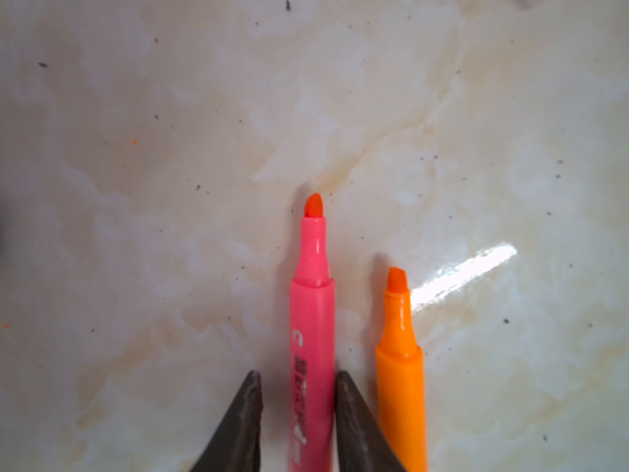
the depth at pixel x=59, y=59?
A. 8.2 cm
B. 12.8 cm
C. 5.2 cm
A.
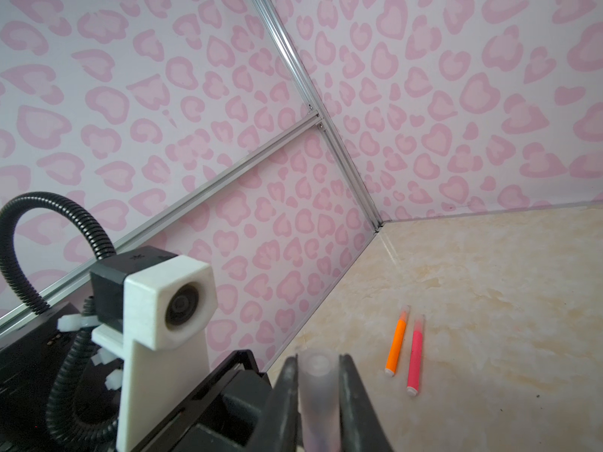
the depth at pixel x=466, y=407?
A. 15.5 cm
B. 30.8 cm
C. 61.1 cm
B.
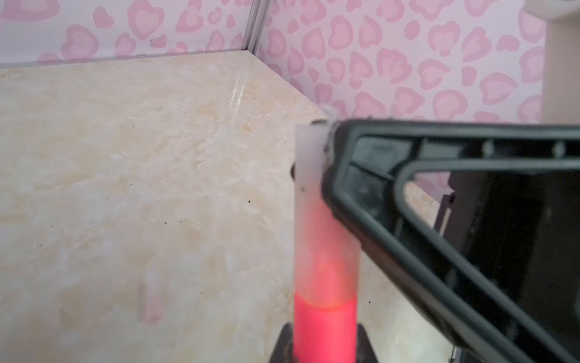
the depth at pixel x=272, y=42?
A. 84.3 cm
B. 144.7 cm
A.
